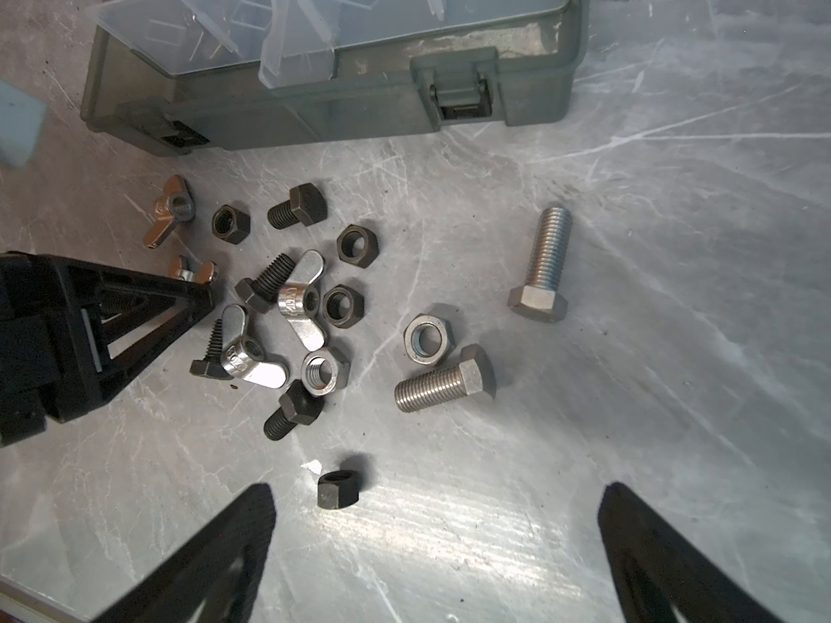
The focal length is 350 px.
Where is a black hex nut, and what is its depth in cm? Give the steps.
Location: (338, 483)
Edges: (317, 489), (359, 489)
Size in the image = 359 - 317 = 42 px
Actual size ≈ 2.1 cm
Depth = focal length * actual size / size in the image = 350 * 2.1 / 42 = 17.5 cm
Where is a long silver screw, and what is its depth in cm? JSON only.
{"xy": [535, 299], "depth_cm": 15.5}
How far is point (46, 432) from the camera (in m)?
0.27
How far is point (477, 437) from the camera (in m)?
0.18
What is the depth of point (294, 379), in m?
0.21
